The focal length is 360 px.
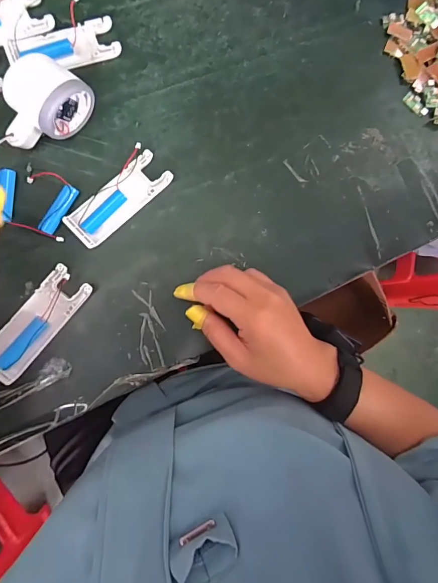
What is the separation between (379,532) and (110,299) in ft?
0.90

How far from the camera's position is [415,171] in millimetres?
376

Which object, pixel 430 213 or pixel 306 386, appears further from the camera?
pixel 430 213

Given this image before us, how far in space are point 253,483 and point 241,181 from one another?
0.27 m

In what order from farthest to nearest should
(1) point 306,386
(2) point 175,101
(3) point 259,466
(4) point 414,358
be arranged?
(4) point 414,358 > (2) point 175,101 > (1) point 306,386 > (3) point 259,466

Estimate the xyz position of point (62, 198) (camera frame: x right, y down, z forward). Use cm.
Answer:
(-14.7, -9.1, 34.1)

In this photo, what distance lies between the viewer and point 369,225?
0.38 metres

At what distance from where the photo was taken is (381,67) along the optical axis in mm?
369

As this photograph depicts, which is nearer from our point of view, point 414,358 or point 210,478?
point 210,478

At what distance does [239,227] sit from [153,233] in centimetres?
8.7

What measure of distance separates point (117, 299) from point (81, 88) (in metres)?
0.20

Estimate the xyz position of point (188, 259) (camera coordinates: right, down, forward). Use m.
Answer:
(-0.030, -0.036, 0.362)

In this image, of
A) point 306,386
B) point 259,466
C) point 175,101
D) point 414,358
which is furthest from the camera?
point 414,358

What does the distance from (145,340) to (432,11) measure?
49.2cm

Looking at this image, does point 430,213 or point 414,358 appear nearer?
point 430,213

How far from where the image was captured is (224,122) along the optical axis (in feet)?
1.18

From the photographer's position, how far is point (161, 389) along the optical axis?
19.13 inches

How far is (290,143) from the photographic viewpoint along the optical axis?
36.7 cm

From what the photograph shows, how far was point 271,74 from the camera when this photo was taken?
1.186 ft

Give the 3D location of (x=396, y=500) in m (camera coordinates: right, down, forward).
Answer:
(0.120, 0.136, 0.258)

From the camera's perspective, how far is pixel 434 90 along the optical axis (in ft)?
1.21

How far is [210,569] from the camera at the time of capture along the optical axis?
0.25 metres

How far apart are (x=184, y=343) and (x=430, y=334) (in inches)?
39.74
